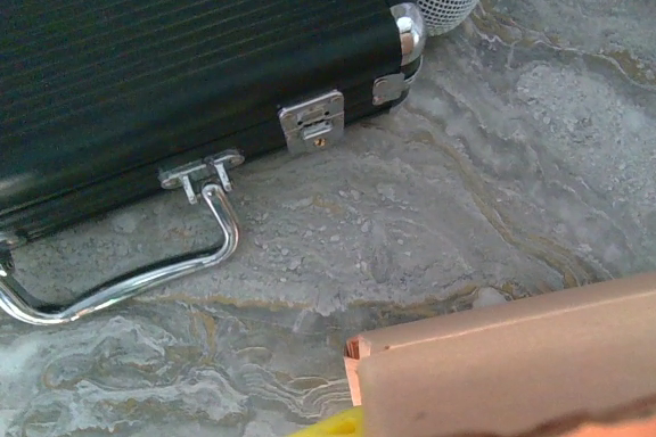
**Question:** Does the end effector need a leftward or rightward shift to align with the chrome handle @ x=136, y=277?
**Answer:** left

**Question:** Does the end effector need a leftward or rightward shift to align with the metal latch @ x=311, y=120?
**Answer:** left

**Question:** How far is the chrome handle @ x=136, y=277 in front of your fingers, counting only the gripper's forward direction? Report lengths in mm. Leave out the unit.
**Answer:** 105

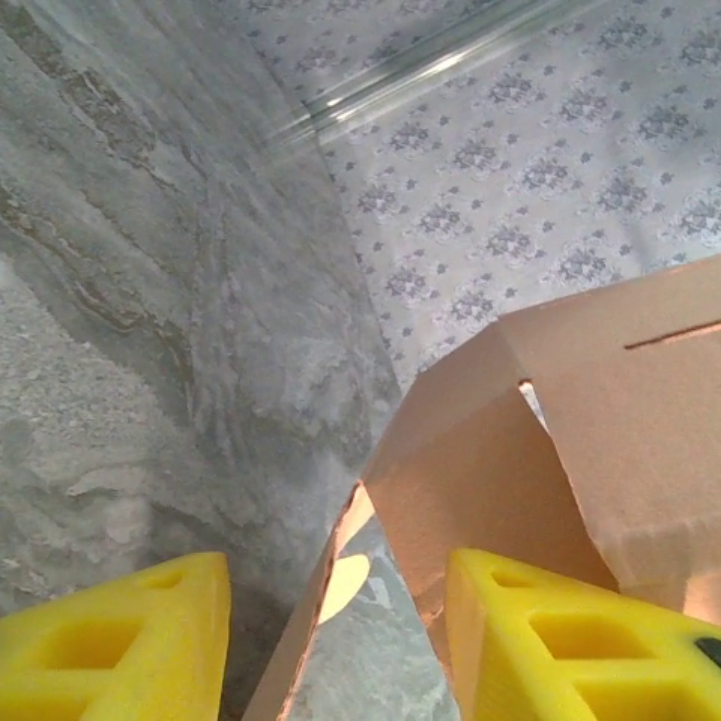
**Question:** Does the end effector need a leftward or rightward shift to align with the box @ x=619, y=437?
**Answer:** right

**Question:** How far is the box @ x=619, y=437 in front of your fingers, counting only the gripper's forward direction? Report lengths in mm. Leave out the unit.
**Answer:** 9

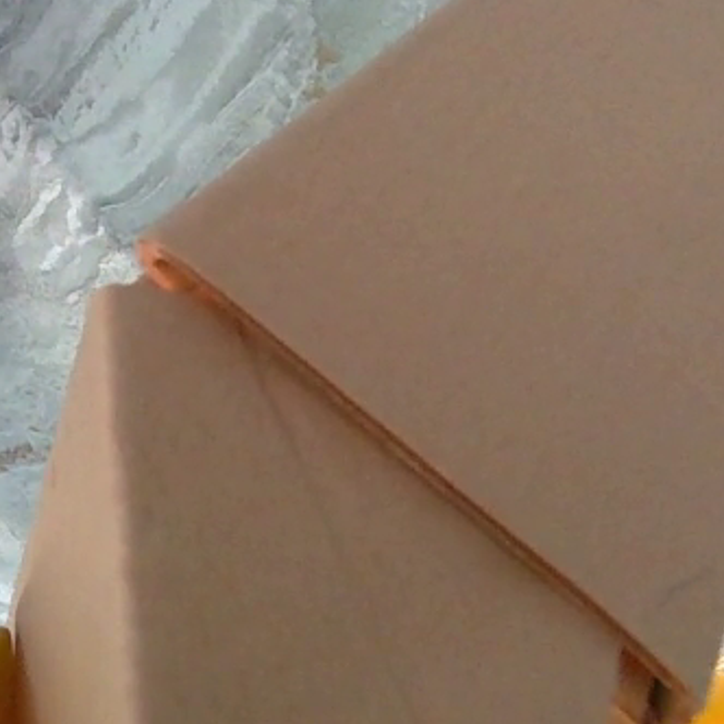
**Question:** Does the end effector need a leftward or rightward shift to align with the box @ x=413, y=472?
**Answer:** right

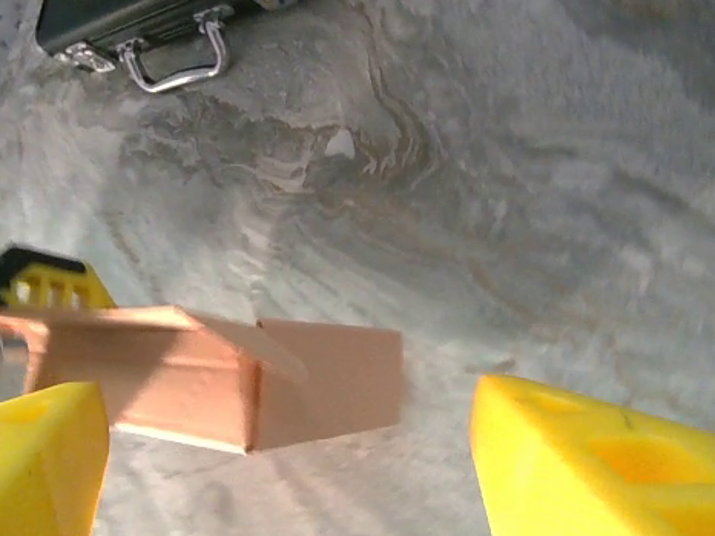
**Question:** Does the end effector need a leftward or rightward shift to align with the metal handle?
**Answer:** left

